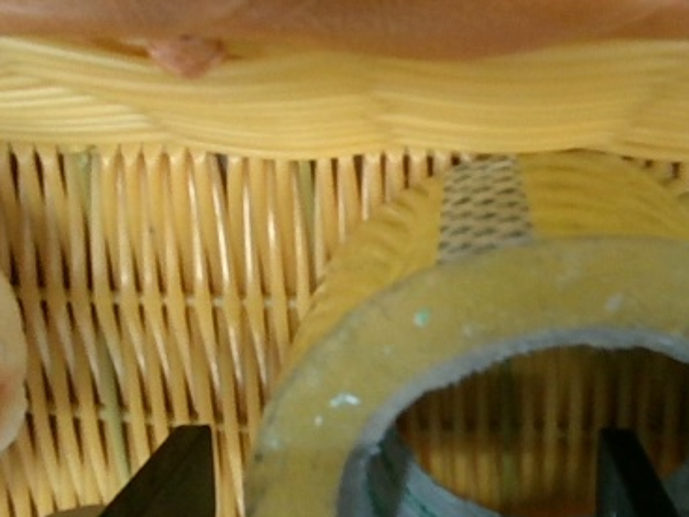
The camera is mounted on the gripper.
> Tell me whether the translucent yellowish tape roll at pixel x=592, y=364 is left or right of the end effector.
Right, I think.
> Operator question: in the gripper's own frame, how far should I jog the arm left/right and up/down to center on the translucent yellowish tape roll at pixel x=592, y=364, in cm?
It's 4.3 centimeters right and 2.4 centimeters up.
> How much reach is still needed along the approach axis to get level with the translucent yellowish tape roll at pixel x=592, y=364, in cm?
0.6 centimeters forward.
